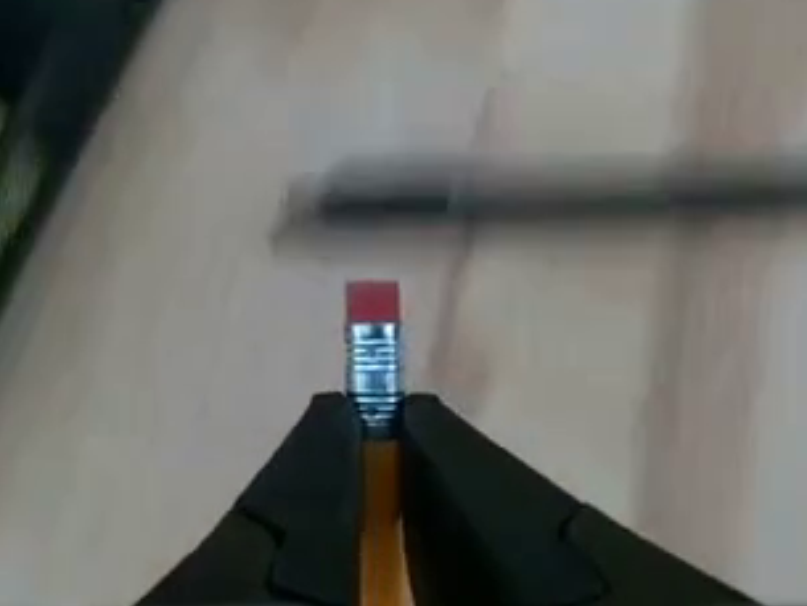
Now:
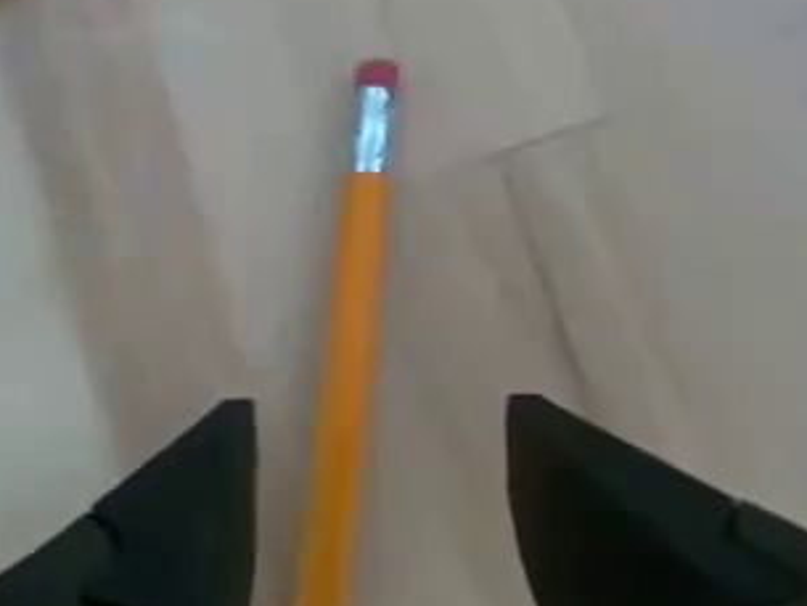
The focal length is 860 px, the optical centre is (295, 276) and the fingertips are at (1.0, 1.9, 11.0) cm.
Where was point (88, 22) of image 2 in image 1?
[734, 281]
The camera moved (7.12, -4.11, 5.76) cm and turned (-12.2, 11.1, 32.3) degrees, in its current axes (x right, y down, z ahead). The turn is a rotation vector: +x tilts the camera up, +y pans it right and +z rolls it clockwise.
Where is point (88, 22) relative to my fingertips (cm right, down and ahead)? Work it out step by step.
Same point in image 1: (734, 281)
Lens distortion: small
With the camera's turn undone = (734, 281) rotated by (12.2, -11.1, -32.3) degrees = (452, -77)
Parallax in x = 452 − 88 = 364 px
Pixels from centre = 452 − 295 = 157 px
Depth = (focal length × move right − pixels from centre × move ahead) ÷ parallax = (860 × 7.12 − 157 × 5.76) ÷ 364 = (6123.2 − 904.32) ÷ 364 = 5218.88 ÷ 364 = 14.3 cm
Right of the camera = (x − centre x) × depth ÷ focal length = (88 − 295) × 14.3 ÷ 860 = -3.4 cm
Down from the camera = (y − centre y) × depth ÷ focal length = (22 − 276) × 14.3 ÷ 860 = -4.2 cm
Offset = (right, down, depth) − fingertips = (-3.4, -4.2, 14.3) − (1.0, 1.9, 11.0) = (-4.4, -6.1, 3.3) cm
Would closing now pinch that exact spot? no
